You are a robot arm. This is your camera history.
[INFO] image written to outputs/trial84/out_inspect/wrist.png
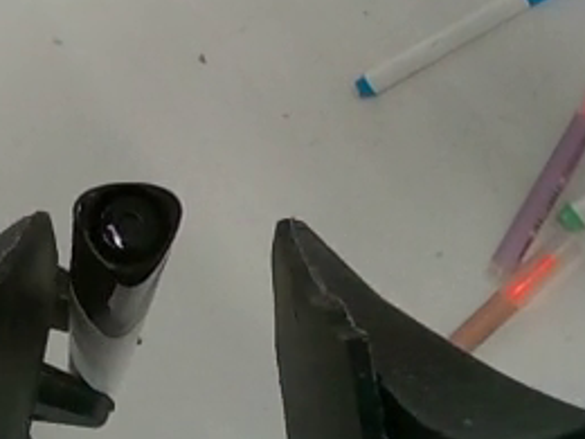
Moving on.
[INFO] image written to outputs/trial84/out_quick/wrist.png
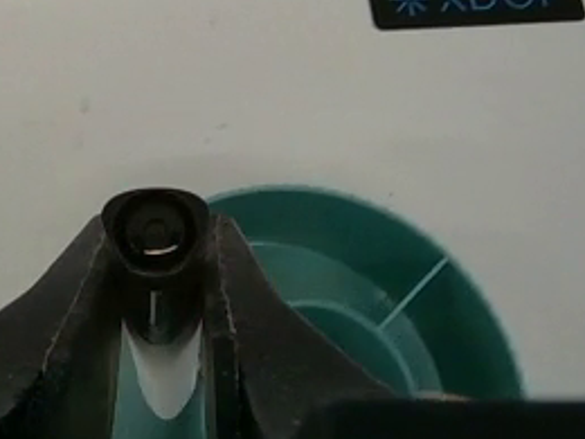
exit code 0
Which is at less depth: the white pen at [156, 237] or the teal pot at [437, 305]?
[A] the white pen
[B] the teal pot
[A] the white pen
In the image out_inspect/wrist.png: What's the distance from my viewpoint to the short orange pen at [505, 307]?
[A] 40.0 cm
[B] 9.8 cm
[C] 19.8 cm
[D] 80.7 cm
[A] 40.0 cm
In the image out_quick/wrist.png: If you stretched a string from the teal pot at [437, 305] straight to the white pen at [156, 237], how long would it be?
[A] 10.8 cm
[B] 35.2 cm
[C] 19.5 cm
[C] 19.5 cm
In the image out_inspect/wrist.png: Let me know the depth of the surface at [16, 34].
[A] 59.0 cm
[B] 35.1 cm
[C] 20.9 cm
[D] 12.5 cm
[A] 59.0 cm
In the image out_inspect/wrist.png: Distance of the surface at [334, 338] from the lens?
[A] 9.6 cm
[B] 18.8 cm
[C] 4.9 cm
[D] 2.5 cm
[A] 9.6 cm
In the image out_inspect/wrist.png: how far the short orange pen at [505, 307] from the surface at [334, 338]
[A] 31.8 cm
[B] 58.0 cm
[A] 31.8 cm
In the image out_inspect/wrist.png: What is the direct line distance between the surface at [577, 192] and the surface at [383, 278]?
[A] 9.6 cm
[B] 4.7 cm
[A] 9.6 cm
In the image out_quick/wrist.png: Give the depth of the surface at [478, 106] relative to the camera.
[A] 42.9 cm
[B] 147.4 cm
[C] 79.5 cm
[A] 42.9 cm
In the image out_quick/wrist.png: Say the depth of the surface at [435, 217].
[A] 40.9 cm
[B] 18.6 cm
[A] 40.9 cm
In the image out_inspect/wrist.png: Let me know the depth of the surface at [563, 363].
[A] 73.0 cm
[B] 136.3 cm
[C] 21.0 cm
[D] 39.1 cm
[D] 39.1 cm
